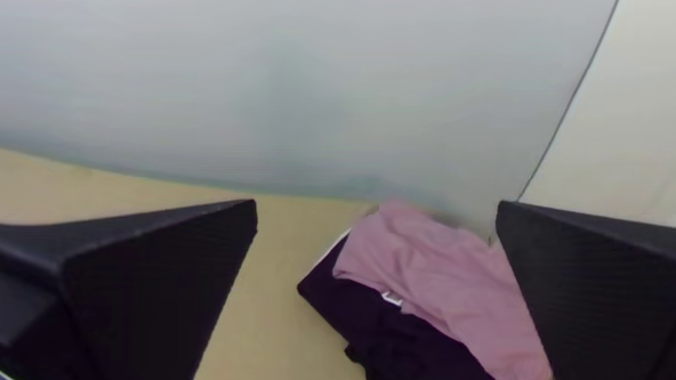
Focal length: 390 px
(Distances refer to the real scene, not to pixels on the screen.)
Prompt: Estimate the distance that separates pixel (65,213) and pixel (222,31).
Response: Roughly 38.3 centimeters in a straight line.

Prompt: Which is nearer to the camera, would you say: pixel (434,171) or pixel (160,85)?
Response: That's pixel (160,85).

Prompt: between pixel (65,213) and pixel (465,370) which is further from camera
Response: The more distant is pixel (65,213).

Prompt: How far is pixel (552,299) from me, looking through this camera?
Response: 7.6 centimeters, roughly.

